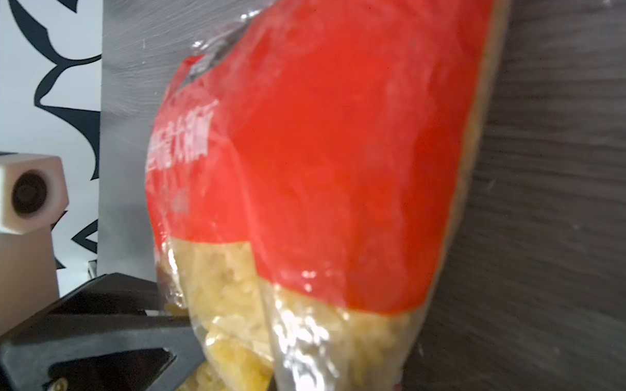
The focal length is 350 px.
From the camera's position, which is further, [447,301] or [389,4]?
[447,301]

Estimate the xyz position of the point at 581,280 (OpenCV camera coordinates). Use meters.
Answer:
(0.061, 0.018, 0.076)

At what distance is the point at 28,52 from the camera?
1.825ft

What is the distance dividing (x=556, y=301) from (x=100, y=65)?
728 mm

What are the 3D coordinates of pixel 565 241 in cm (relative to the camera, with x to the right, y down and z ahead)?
(5.9, 1.0, 7.8)

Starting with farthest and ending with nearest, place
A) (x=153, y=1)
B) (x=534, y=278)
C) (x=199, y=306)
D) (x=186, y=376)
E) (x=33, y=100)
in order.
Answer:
(x=33, y=100) → (x=153, y=1) → (x=186, y=376) → (x=199, y=306) → (x=534, y=278)

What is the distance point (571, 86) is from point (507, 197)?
2.8 cm

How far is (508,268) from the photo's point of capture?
89 millimetres

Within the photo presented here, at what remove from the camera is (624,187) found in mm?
68

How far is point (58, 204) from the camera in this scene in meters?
0.181

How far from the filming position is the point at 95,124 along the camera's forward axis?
631 millimetres

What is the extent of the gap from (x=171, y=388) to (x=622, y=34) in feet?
0.607

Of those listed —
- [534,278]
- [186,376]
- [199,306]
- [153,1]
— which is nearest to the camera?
[534,278]

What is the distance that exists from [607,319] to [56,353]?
18.4 cm

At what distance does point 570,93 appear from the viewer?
0.073 meters

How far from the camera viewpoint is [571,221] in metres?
0.076

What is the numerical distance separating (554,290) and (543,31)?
5.7 centimetres

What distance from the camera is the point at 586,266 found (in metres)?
0.075

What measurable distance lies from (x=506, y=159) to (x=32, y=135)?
2.336 ft

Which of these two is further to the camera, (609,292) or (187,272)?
(187,272)

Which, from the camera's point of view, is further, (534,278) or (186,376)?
(186,376)

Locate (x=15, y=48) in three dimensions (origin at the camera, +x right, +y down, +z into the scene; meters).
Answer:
(-0.457, -0.213, 0.547)

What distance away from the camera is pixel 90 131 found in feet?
2.060
